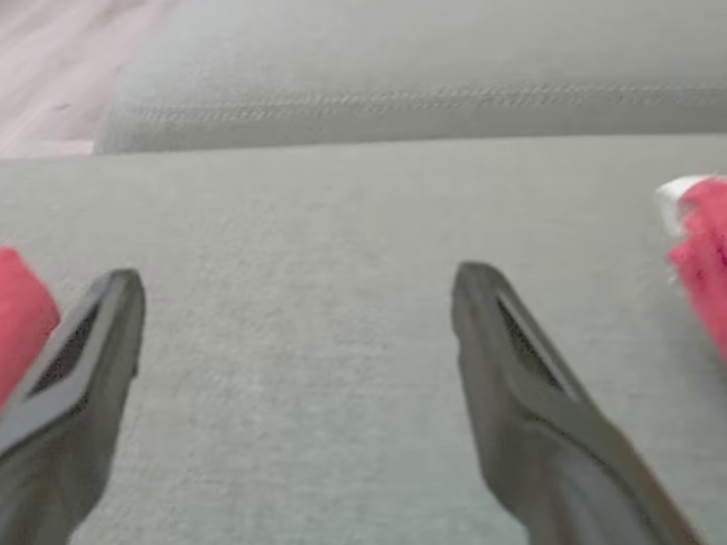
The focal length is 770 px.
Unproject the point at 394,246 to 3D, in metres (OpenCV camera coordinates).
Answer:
(0.011, -0.009, 0.279)

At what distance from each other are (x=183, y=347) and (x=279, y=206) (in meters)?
0.10

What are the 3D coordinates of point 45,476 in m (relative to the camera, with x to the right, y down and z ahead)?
(-0.033, 0.021, 0.077)

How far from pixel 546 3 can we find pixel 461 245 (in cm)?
34.8

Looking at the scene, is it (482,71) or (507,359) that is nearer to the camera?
(507,359)

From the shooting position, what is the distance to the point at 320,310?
0.815 ft

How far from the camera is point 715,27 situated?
531 mm

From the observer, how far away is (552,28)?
534mm

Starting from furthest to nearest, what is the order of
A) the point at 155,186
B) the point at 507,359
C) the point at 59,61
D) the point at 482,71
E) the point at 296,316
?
1. the point at 59,61
2. the point at 482,71
3. the point at 155,186
4. the point at 296,316
5. the point at 507,359

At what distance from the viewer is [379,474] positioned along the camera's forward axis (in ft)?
0.64

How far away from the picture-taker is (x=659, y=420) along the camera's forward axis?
0.21 meters

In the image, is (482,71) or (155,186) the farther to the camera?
(482,71)

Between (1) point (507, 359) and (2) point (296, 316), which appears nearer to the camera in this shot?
(1) point (507, 359)

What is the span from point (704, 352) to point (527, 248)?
70 mm

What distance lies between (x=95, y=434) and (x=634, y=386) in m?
0.17

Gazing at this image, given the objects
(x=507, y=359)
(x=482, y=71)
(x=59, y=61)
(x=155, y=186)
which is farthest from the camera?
(x=59, y=61)

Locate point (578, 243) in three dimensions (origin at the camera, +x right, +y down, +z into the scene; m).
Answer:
(0.076, -0.010, 0.278)

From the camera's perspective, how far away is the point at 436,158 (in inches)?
14.04

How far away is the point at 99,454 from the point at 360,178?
0.843 feet

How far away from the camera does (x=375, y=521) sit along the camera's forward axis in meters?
0.18

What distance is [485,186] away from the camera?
1.064 ft

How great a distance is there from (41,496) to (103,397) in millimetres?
16

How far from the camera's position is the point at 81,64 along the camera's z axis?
1571 millimetres
